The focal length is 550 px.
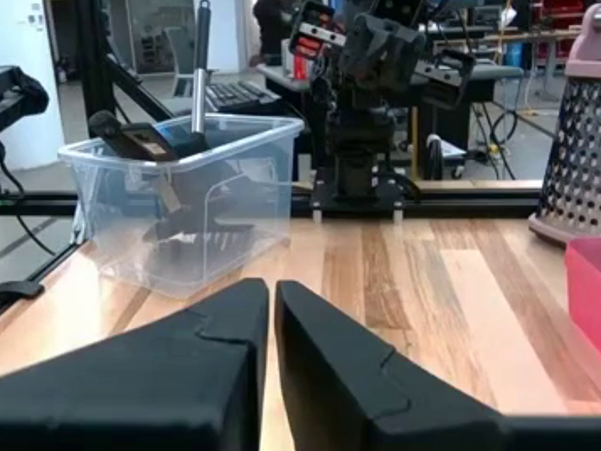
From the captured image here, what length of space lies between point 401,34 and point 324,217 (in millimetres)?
286

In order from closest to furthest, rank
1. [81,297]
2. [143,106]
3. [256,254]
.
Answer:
[81,297] → [256,254] → [143,106]

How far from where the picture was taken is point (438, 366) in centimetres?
45.0

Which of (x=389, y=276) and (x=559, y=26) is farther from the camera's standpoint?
(x=559, y=26)

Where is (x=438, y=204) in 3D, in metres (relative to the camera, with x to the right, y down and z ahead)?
(0.181, -0.029, 0.768)

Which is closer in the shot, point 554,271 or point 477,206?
point 554,271

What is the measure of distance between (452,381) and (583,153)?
326mm

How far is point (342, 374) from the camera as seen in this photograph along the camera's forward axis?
70mm

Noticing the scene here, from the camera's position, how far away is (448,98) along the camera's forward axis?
0.599m

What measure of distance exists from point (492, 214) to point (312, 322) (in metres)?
0.721

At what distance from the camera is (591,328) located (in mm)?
480

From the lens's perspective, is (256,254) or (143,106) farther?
(143,106)

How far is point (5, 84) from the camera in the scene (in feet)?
2.587

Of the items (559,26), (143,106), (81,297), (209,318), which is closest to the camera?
(209,318)

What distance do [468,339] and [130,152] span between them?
343 mm

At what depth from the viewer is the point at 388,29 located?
1.819 feet

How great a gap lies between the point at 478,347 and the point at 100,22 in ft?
1.991

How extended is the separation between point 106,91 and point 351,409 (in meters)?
0.749

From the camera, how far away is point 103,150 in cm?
59.1

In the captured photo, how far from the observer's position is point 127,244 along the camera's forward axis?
557mm

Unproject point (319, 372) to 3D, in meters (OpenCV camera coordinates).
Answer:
(0.002, 0.021, 0.079)

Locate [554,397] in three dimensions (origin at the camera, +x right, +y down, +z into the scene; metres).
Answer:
(0.175, 0.121, 0.415)

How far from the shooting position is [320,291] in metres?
0.567
